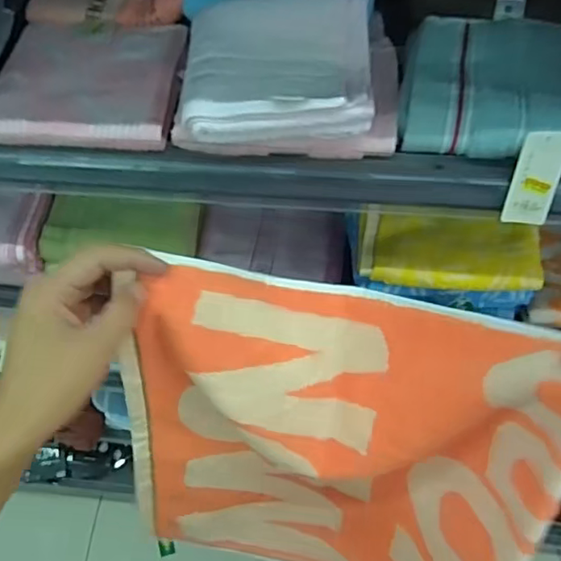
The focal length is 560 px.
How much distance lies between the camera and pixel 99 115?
53.0 cm

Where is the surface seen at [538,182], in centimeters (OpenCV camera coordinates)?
(21.2, -7.7, 49.7)

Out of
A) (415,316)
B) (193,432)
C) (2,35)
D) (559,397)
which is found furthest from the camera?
(2,35)

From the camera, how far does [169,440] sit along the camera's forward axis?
462mm

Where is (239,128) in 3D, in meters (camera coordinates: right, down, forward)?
(-0.036, -0.120, 0.471)

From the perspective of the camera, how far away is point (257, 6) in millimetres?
513

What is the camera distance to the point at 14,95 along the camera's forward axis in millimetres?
550

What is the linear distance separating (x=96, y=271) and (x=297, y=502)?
0.31 meters

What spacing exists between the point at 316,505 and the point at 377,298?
0.23 m

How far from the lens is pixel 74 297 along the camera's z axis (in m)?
0.32

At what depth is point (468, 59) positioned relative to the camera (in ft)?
1.76

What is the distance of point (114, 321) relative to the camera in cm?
32.9

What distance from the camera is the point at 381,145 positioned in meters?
0.51

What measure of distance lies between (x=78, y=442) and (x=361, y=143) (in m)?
1.03

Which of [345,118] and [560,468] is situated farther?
[345,118]

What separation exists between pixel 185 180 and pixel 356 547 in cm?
43.6

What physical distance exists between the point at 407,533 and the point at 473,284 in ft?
0.94

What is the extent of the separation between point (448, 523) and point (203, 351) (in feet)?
0.70

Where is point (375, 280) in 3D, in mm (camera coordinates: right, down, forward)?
(103, 6, 644)

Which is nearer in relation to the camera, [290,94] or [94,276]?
[94,276]

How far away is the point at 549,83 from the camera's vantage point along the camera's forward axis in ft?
1.68

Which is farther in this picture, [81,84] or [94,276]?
[81,84]

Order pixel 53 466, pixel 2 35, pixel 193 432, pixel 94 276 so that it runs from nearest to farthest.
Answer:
pixel 94 276 → pixel 193 432 → pixel 2 35 → pixel 53 466
